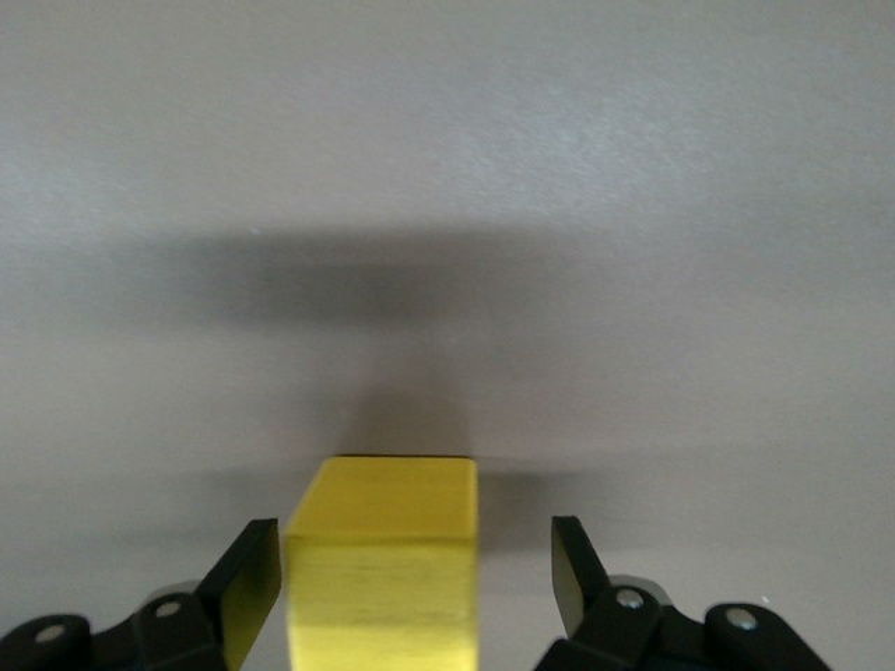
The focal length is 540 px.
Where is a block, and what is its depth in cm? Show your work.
Position in the image: (381, 544)
Edges: (285, 563), (476, 563)
Apparent size = 476 - 285 = 191 px
True size: about 4.8 cm
Depth = focal length * true size / apparent size = 540 * 4.8 / 191 = 13.6 cm
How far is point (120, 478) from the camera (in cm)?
18.6
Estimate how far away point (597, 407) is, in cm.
17.5
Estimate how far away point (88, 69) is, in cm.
15.8
